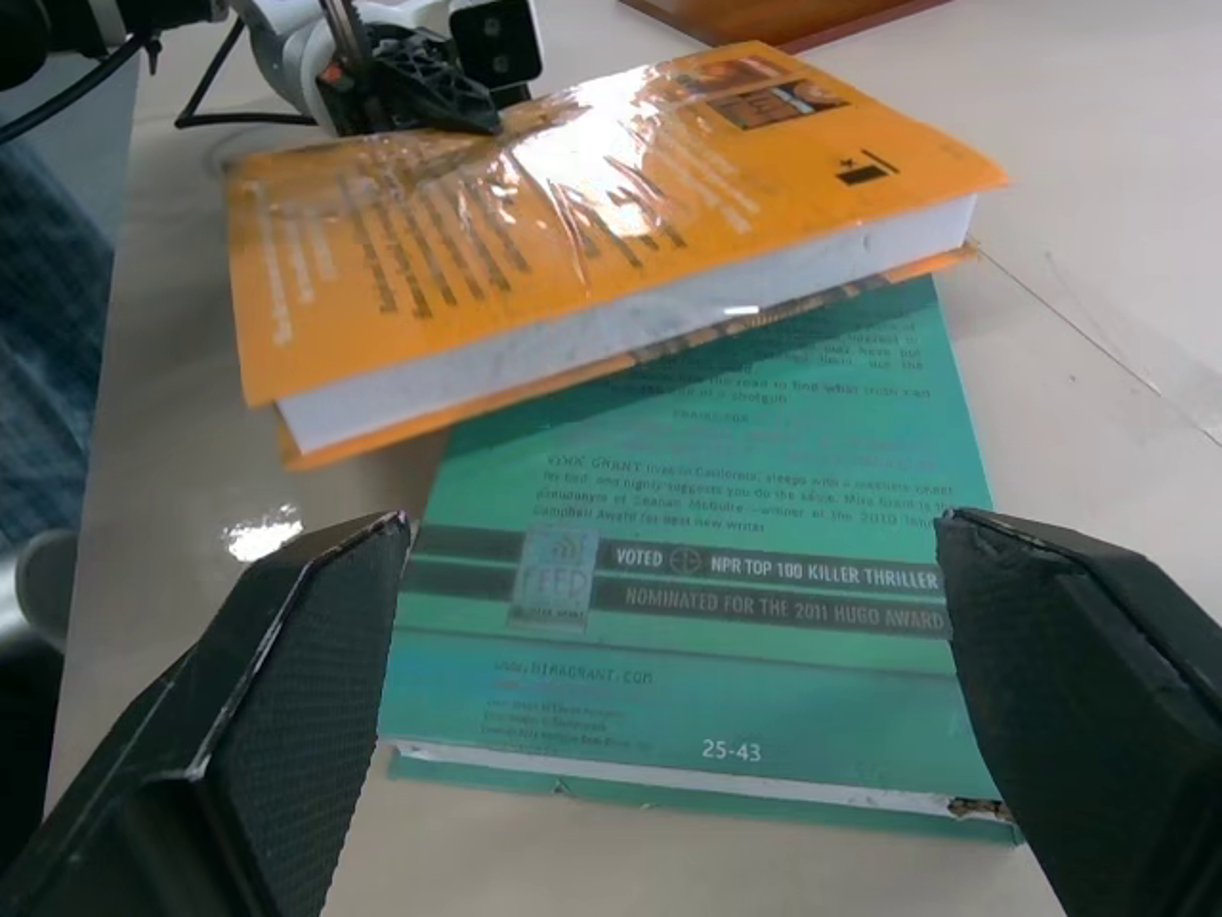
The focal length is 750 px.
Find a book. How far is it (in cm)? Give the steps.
Position in the image: (430, 277)
Edges: (237, 320), (969, 151)
Apparent size = sqrt((969 - 237)^2 + (320 - 151)^2) = 751 px
Physical size ≈ 24.0 cm
Distance = focal length * physical size / apparent size = 750 * 24.0 / 751 = 24.0 cm
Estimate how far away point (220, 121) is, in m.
0.450
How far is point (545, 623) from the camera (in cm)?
19.1
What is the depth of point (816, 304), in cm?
24.4
